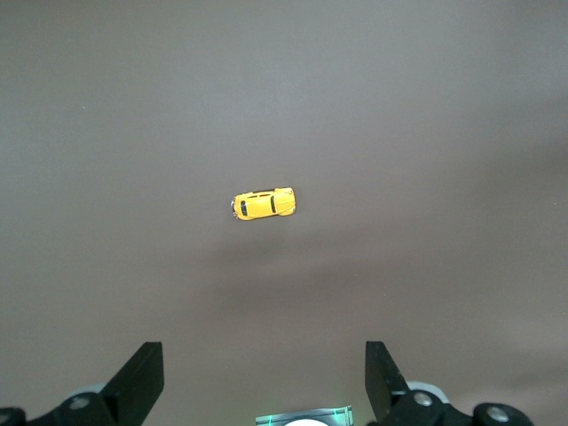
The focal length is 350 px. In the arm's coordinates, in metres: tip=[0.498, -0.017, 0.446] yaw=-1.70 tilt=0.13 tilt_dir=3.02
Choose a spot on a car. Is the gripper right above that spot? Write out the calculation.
Car: at (277, 201)
Going straight down, the gripper lands at: (280, 199)
Error right in the picture ~ -0.005 m
Error up in the picture ~ -0.003 m
Picture right, in the arm's axes = (cos(yaw), sin(yaw)) = (cos(-1.70), sin(-1.70)) = (-0.129, -0.992)
Picture up, in the arm's axes = (-sin(yaw), cos(yaw)) = (0.992, -0.129)
Move = error right * picture right + error up * picture up = -0.005 * (-0.129, -0.992) + (-0.003) * (0.992, -0.129) = (-0.002, 0.005) m
Goal = tip + move = (0.498, -0.017) + (-0.002, 0.005) = (0.496, -0.012) m
Distance to move = sqrt((-0.002)**2 + 0.005**2) = 0.005 m
Lined up (within 0.02 m)? 0.005 < 0.02, so yes
